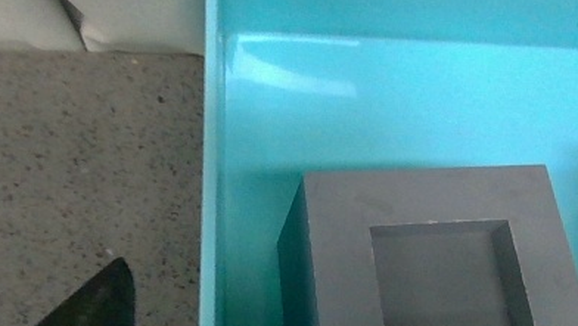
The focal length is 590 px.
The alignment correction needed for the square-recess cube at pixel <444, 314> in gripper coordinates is 3.7 centimetres to the right and 6.8 centimetres down.
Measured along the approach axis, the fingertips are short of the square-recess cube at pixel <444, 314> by 6.1 centimetres.
